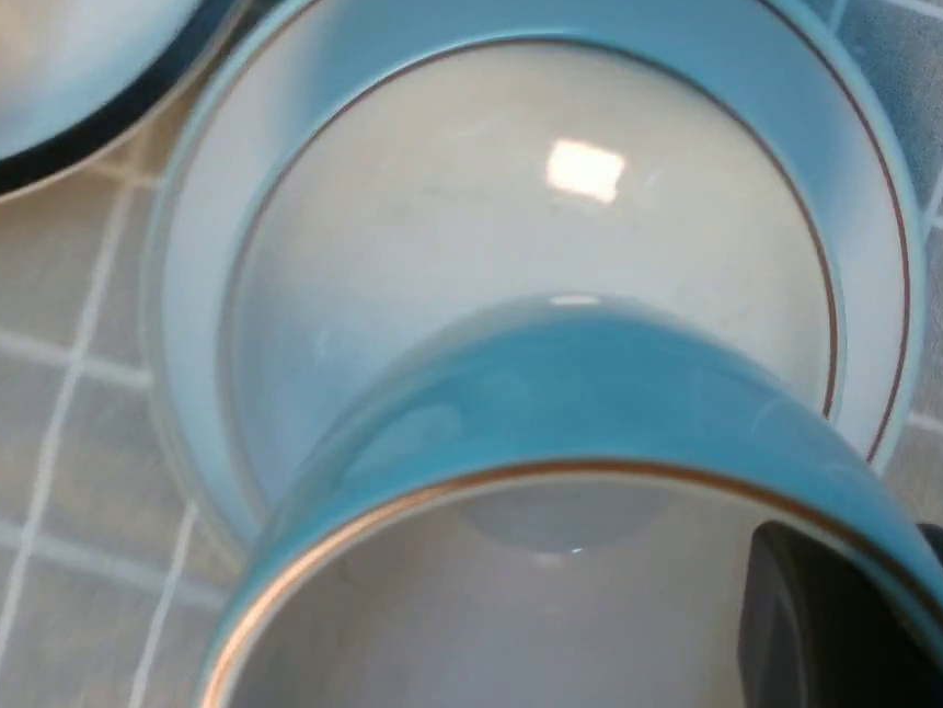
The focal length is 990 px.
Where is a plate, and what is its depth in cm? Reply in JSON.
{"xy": [343, 233], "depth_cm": 23.9}
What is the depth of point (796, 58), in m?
0.23
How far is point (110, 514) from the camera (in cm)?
25.3
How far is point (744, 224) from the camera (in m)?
0.24
